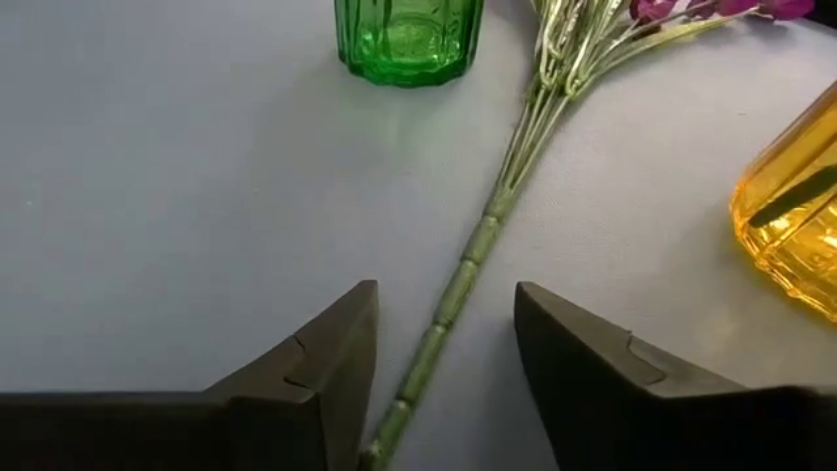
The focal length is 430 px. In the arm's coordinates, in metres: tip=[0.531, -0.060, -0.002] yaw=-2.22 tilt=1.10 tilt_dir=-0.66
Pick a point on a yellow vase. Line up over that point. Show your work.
Yellow vase: pixel (794, 225)
Spot straight below the gripper: (457, 306)
Error right in the image ≈ 0.089 m
Error up in the image ≈ 0.015 m
Image right, in the arm's axes = (cos(yaw), sin(yaw)) = (cos(-2.22), sin(-2.22)) = (-0.605, -0.797)
Image up, in the arm's axes = (-sin(yaw), cos(yaw)) = (0.797, -0.605)
Move = error right × image right + error up × image up = 0.089 × (-0.605, -0.797) + 0.015 × (0.797, -0.605) = (-0.042, -0.080) m
Goal = tip + move = (0.531, -0.060) + (-0.042, -0.080) = (0.489, -0.140) m
Distance to move = √((-0.042)² + (-0.080)²) = 0.090 m
Lined up already (within 0.02 m)? 0.090 ≥ 0.02, so no
